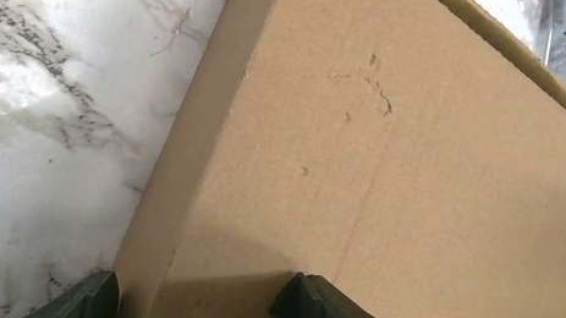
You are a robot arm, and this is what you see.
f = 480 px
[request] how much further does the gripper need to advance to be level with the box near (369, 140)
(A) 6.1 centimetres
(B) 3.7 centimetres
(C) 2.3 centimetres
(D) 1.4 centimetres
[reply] (B)
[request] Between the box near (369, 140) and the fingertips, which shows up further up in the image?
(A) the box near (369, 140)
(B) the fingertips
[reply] (A)
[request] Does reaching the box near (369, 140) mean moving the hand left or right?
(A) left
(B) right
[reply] (B)
